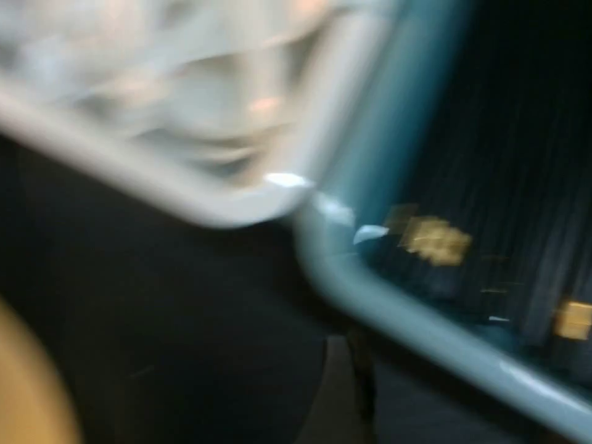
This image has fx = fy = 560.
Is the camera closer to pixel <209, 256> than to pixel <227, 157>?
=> no
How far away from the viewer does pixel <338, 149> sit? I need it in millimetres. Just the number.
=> 231
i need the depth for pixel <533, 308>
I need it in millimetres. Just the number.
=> 288
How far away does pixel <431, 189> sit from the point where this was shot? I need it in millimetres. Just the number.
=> 297
